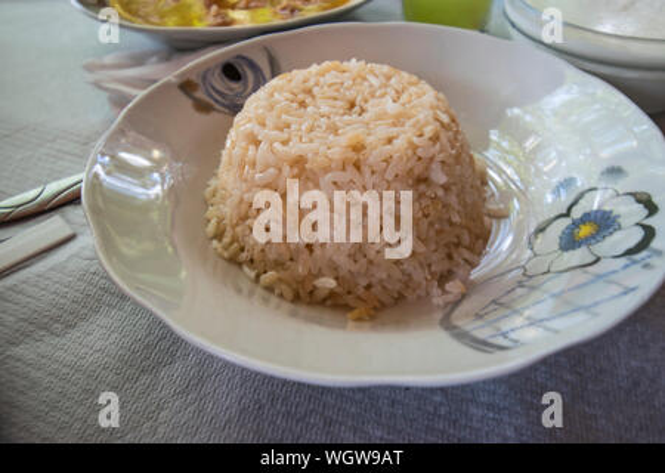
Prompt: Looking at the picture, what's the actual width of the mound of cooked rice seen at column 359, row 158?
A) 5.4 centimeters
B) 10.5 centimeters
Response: B) 10.5 centimeters

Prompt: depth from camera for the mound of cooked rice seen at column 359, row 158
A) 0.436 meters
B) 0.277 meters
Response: B) 0.277 meters

